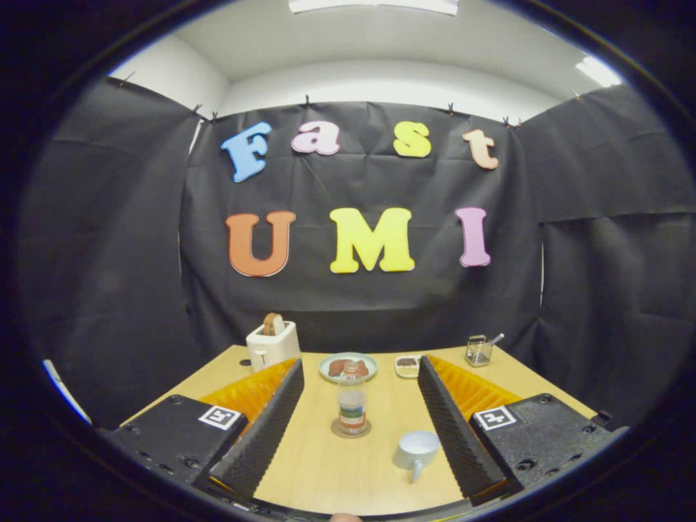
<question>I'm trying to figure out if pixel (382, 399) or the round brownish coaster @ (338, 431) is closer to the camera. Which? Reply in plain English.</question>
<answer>The round brownish coaster @ (338, 431), I think.</answer>
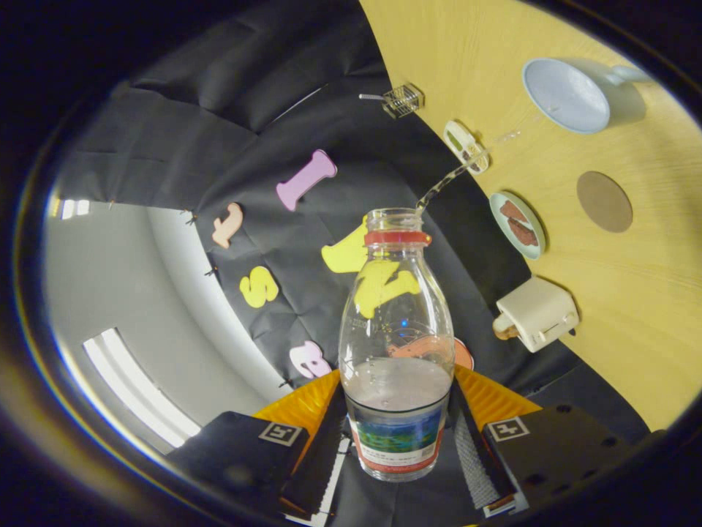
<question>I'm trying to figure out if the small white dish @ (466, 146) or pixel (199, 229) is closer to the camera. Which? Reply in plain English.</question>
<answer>The small white dish @ (466, 146), I think.</answer>
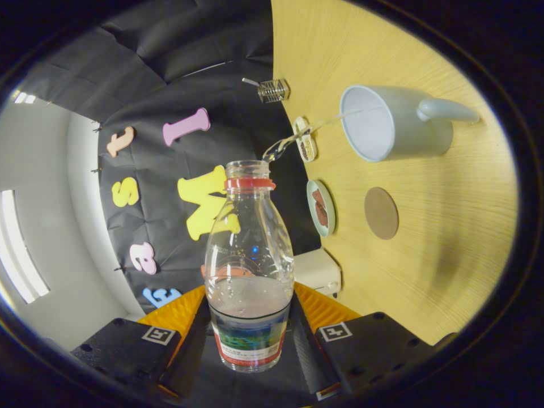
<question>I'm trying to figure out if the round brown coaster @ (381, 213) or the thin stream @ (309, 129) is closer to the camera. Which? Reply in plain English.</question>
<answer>The round brown coaster, I think.</answer>
